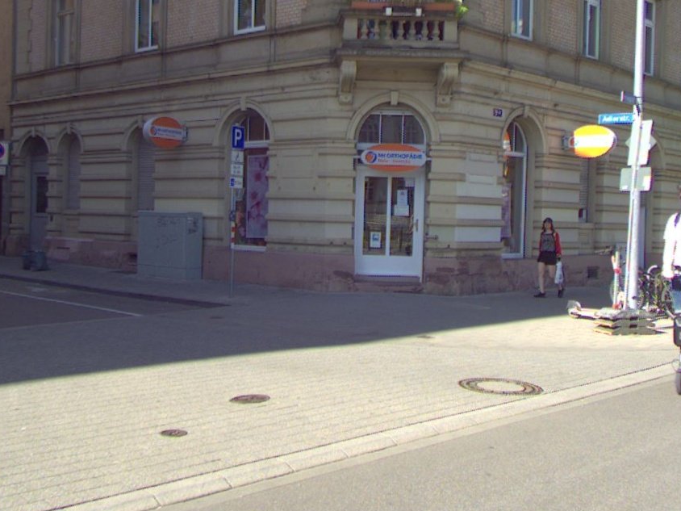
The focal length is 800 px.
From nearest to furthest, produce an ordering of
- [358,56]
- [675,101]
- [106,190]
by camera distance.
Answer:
[358,56] < [106,190] < [675,101]

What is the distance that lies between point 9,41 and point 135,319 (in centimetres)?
1472

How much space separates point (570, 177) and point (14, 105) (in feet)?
51.3

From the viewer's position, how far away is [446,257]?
53.2ft

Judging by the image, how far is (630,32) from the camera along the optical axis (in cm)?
2082

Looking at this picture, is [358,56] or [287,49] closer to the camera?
[358,56]

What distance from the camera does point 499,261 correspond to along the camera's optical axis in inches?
675

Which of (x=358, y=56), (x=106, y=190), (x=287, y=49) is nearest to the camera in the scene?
(x=358, y=56)

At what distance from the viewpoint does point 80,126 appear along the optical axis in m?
20.8

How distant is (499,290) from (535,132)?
3.78 metres

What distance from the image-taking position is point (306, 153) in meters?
16.4

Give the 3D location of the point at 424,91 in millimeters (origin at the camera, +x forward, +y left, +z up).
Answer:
(16093, -1643, 3148)

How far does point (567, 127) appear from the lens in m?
18.8

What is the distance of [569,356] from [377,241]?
7239 millimetres

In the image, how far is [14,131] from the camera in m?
22.8

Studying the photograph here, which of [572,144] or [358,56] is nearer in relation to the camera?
[358,56]

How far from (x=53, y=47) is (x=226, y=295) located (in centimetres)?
1089

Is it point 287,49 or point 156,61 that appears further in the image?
point 156,61

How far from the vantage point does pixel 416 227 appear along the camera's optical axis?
1649cm

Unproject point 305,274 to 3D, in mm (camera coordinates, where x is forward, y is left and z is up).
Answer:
(16308, 726, -373)

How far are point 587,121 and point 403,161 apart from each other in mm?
5928

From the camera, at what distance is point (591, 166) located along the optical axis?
20.5 meters

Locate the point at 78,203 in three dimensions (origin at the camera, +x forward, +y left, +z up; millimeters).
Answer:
(21573, 7238, 1369)
